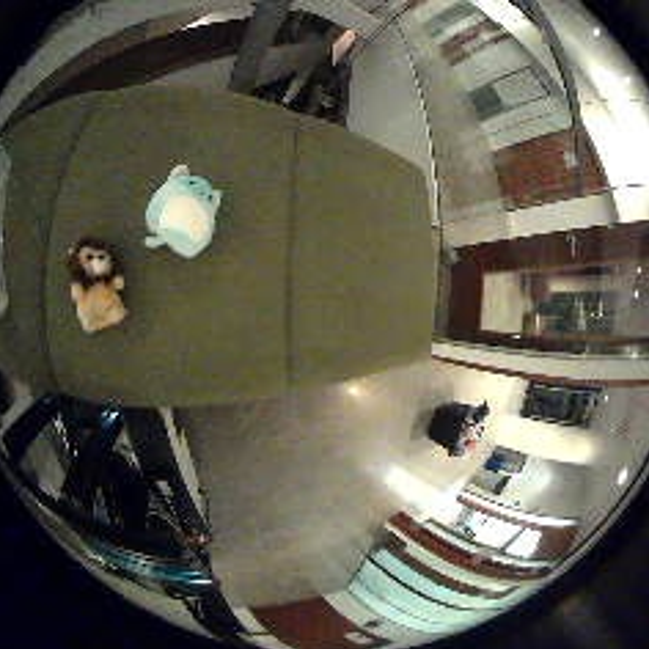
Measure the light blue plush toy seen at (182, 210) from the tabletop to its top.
It stands 11.8 centimetres high.

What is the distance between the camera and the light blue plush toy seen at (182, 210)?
I'd say 24.6 centimetres.

